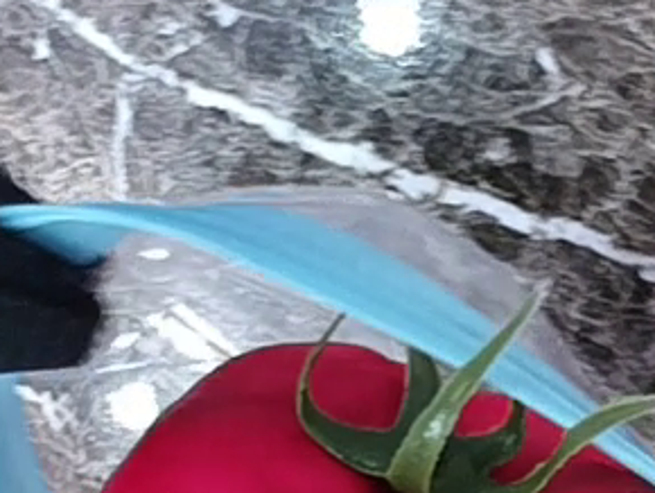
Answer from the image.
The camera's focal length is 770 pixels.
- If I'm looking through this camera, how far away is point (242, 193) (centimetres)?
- Roughly 21.4 cm.
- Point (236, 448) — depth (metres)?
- Close to 0.082 m.
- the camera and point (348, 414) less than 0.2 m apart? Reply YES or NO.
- YES
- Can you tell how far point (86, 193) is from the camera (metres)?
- Around 0.234 m.
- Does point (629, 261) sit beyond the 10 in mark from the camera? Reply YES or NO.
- NO
